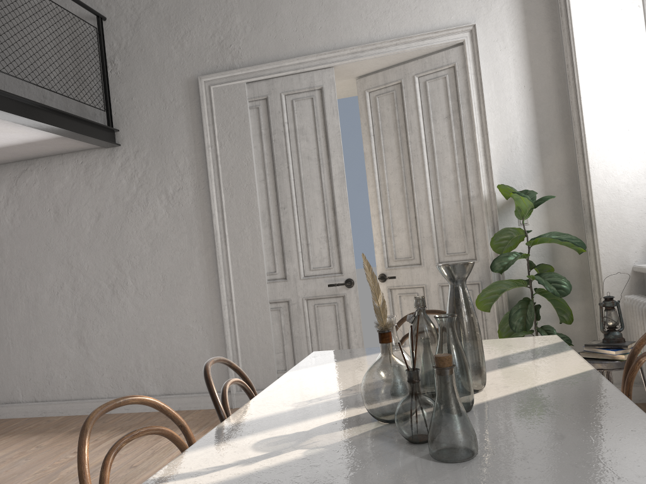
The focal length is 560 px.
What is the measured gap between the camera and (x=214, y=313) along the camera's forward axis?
4955 millimetres

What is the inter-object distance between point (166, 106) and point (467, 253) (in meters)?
2.95

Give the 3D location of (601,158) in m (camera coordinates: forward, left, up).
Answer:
(3.90, -1.94, 0.62)

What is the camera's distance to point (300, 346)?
15.7ft

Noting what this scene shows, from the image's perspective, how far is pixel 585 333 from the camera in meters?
4.26

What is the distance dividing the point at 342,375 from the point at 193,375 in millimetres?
3239

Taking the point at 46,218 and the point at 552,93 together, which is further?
the point at 46,218

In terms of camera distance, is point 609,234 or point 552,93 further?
point 552,93

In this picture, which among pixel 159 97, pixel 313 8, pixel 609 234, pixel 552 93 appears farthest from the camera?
pixel 159 97

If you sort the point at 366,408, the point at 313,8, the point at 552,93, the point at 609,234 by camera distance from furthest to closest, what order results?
the point at 313,8, the point at 552,93, the point at 609,234, the point at 366,408

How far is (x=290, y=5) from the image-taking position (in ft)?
15.7

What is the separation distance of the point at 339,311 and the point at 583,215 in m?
2.03

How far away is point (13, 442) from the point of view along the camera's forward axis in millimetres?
4536

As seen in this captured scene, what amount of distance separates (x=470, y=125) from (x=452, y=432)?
3709 millimetres

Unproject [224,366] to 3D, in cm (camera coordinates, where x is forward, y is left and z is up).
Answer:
(493, 87, -106)

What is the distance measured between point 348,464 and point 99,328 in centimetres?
458

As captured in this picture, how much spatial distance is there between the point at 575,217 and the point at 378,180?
1.65 m

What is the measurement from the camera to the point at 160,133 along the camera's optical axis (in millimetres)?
5066

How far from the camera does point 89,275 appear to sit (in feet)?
17.2

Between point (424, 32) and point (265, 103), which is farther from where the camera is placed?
point (265, 103)

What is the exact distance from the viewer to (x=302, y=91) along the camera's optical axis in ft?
15.7

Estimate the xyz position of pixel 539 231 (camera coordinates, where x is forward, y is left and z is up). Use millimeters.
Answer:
(4334, -1674, 118)

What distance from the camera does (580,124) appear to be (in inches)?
155
